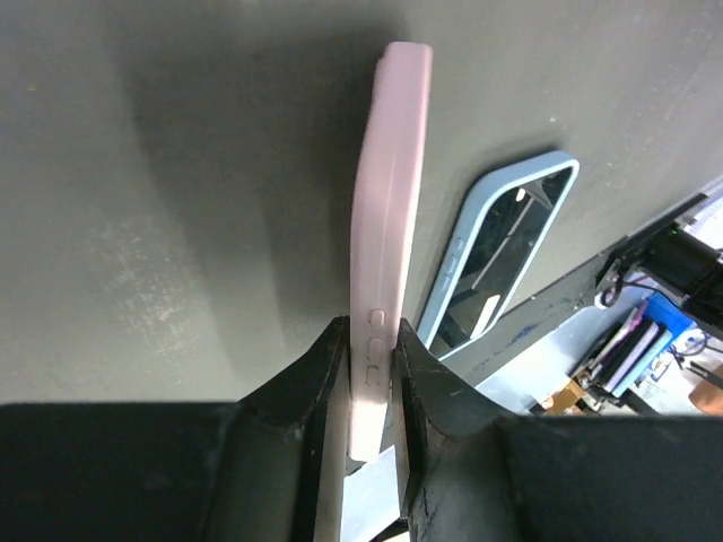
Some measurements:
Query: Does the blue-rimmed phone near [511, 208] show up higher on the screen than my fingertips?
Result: Yes.
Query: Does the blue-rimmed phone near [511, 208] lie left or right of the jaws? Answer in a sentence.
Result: From the hand's current position, the blue-rimmed phone near [511, 208] is to the right.
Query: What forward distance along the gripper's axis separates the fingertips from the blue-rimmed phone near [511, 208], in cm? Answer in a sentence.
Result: Along the tool axis, the blue-rimmed phone near [511, 208] sits beyond the tool tip by 8.4 cm.
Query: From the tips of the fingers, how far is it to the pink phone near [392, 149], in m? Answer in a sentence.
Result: Measured from the fingertips, the pink phone near [392, 149] is 0.078 m away.
